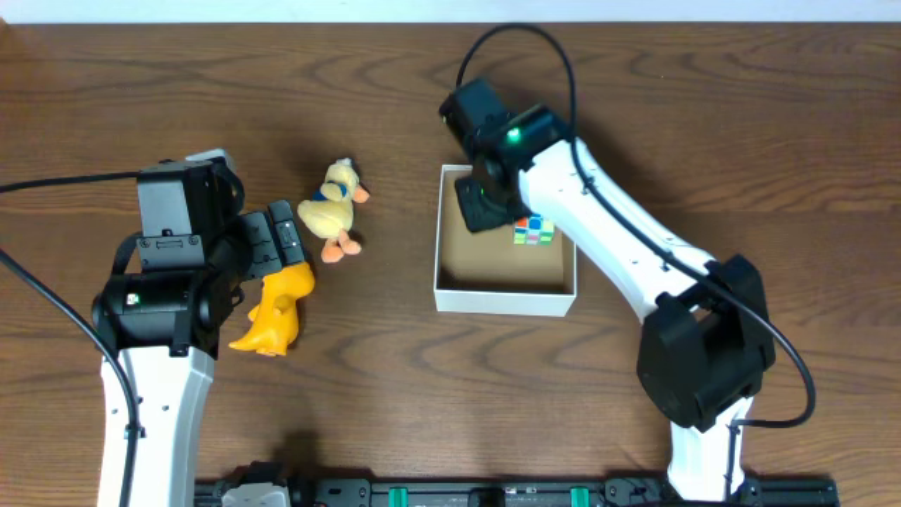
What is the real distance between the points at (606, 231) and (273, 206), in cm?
33.4
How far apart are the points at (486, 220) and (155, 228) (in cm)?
37.6
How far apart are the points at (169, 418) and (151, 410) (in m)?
0.01
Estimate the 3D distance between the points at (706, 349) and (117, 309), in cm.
42.6
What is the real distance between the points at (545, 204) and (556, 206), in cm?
1.6
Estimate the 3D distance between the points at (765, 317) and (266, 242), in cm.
44.9
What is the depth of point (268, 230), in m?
0.63
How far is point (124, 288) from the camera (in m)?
0.46
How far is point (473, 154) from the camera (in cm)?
69.6
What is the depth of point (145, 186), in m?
0.49
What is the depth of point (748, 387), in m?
0.53
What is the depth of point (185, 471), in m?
0.44
